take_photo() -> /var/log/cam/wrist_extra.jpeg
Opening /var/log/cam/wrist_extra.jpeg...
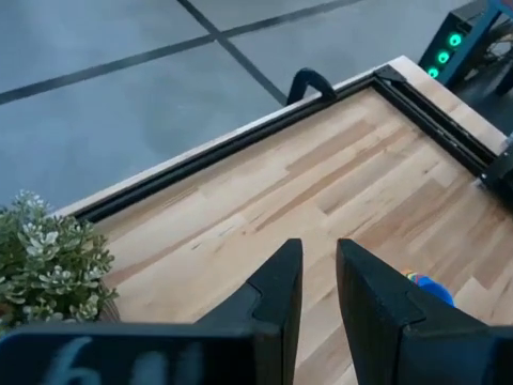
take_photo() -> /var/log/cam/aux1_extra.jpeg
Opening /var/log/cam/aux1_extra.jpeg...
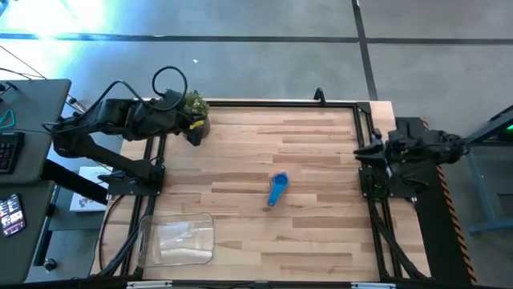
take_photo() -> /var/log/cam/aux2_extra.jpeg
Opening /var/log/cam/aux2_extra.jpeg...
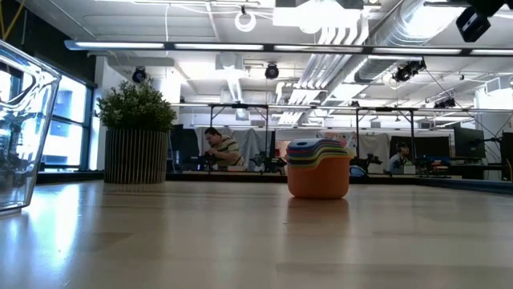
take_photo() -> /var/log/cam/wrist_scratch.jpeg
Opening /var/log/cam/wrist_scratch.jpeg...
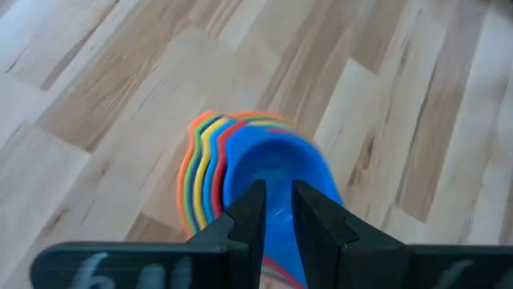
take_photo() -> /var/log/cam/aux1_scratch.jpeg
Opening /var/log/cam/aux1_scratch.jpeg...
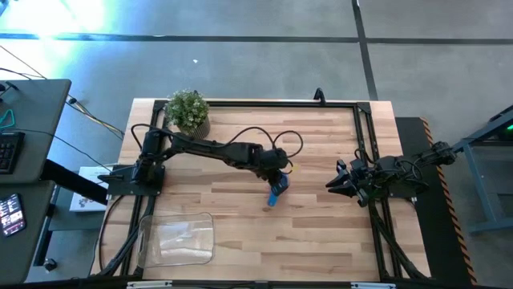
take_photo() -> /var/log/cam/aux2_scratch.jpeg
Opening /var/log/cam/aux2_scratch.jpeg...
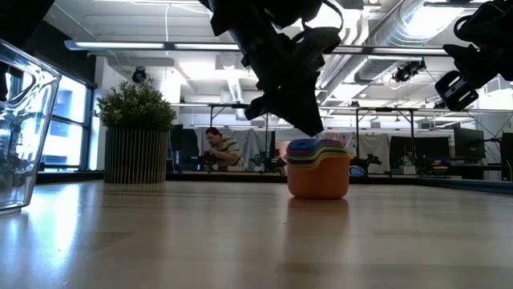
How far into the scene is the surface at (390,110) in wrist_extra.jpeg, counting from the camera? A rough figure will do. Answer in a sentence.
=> The depth of the surface at (390,110) in wrist_extra.jpeg is 74 centimetres.
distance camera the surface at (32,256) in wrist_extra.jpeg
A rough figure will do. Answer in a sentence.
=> The range from the camera to the surface at (32,256) in wrist_extra.jpeg is 26 centimetres.
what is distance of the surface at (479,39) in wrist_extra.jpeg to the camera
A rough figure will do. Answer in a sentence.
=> The depth of the surface at (479,39) in wrist_extra.jpeg is 158 centimetres.
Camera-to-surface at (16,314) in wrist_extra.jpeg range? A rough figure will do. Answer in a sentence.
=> Seen from the camera, the surface at (16,314) in wrist_extra.jpeg lies at a depth of 26 centimetres.
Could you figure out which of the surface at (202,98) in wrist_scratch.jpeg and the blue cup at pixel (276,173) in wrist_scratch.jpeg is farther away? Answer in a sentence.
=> Between the surface at (202,98) in wrist_scratch.jpeg and the blue cup at pixel (276,173) in wrist_scratch.jpeg, the one lying at greater depth is the surface at (202,98) in wrist_scratch.jpeg.
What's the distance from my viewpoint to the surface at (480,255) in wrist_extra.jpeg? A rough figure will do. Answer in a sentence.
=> Seen from the camera, the surface at (480,255) in wrist_extra.jpeg lies at a depth of 56 centimetres.
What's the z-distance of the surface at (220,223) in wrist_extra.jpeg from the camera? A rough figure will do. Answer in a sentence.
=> From where the picture was taken, the surface at (220,223) in wrist_extra.jpeg is about 53 centimetres away.
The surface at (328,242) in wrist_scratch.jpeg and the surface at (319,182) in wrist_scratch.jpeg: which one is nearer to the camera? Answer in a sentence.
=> Between the surface at (328,242) in wrist_scratch.jpeg and the surface at (319,182) in wrist_scratch.jpeg, the lens is nearest to the surface at (328,242) in wrist_scratch.jpeg.
